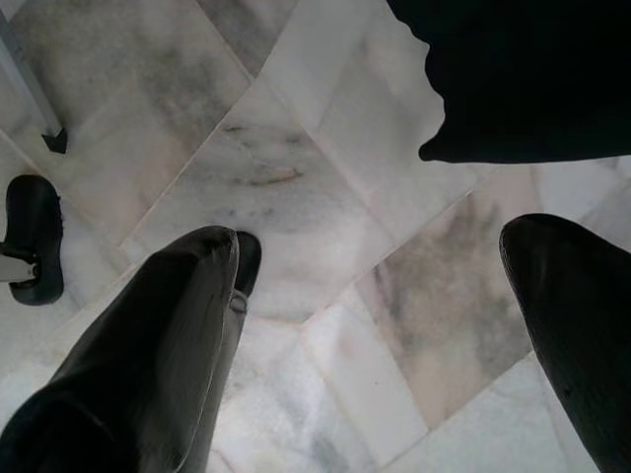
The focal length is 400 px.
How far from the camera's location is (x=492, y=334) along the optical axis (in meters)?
0.702

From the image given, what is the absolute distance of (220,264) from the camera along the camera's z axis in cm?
8.6

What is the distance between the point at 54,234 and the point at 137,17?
34.2 cm

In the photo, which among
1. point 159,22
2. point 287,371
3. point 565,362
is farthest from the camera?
point 287,371

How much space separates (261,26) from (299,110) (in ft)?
0.449

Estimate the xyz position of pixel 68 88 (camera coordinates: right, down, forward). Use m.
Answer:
(-0.362, -0.215, 0.585)

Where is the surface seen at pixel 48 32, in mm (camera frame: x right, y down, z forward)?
(-382, -292, 573)

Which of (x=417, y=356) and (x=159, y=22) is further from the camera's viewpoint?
(x=417, y=356)

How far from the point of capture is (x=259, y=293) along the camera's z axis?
2.133ft

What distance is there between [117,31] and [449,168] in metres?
0.549

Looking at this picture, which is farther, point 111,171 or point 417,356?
point 417,356

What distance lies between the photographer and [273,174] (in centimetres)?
63.2

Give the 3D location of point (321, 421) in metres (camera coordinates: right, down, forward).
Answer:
(0.011, 0.319, 0.687)

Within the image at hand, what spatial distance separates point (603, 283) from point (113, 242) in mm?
657

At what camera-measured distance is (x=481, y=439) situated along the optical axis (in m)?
0.727

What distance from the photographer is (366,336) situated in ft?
2.223

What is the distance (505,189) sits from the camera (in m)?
0.675

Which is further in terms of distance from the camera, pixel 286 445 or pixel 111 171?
pixel 286 445

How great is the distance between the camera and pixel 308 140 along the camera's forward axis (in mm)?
632

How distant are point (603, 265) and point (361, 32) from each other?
63.8 cm

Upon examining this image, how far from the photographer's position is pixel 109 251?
61.7 centimetres

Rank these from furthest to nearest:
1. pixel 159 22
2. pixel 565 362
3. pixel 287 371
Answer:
1. pixel 287 371
2. pixel 159 22
3. pixel 565 362
